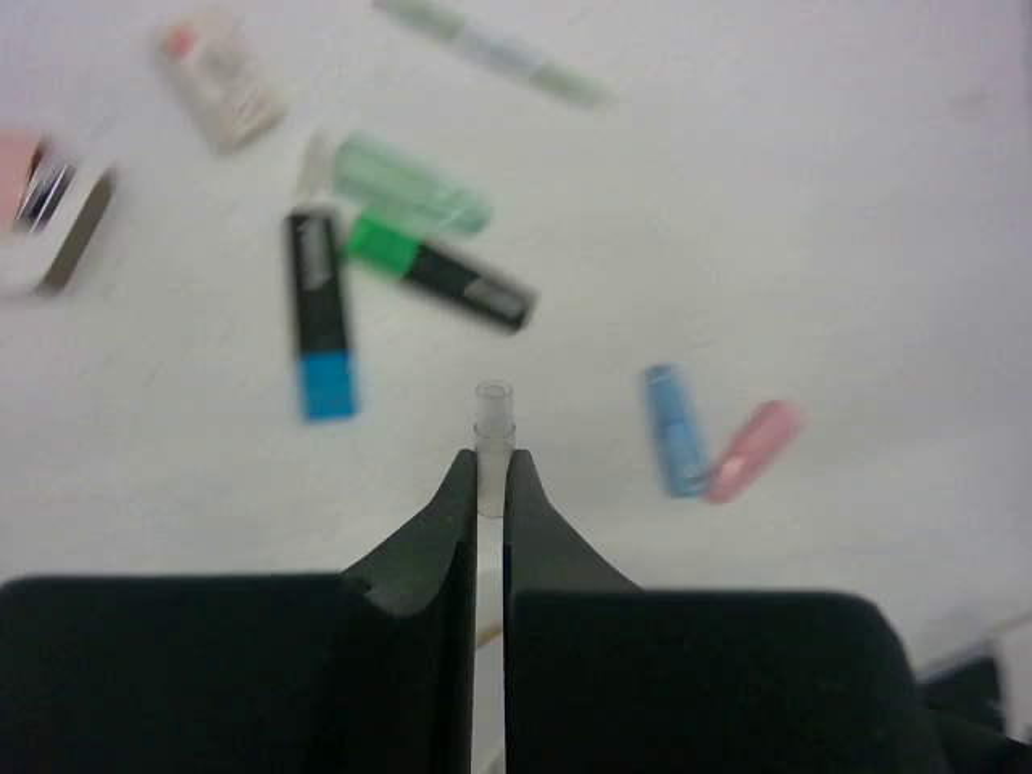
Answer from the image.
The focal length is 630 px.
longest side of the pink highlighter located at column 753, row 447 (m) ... 0.088
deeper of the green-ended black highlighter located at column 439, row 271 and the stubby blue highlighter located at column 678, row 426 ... stubby blue highlighter
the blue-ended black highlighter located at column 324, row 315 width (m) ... 0.025
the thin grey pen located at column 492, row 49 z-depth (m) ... 0.360
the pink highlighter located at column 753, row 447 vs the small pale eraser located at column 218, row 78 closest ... small pale eraser
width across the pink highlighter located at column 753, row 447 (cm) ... 3.1
